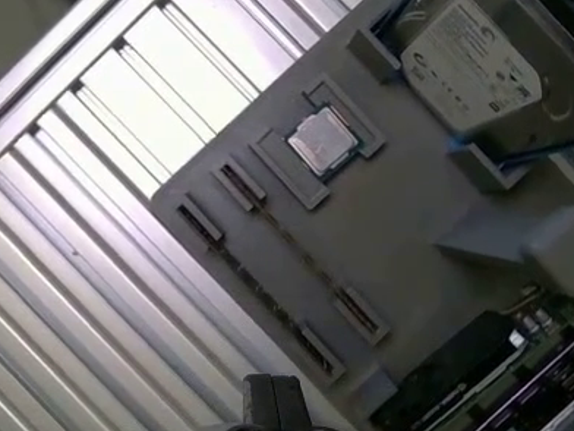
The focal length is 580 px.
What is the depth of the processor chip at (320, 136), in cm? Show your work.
Actual span ≈ 3.5 cm
Endpoints: (305, 119), (342, 162)
Span in the image = √((342 − 305)² + (162 − 119)²) = 57 px
Distance = focal length × actual span ÷ span in the image = 580 × 3.5 ÷ 57 = 35.6 cm
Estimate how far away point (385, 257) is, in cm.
36.5
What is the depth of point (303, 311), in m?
0.37
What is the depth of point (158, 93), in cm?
37.6
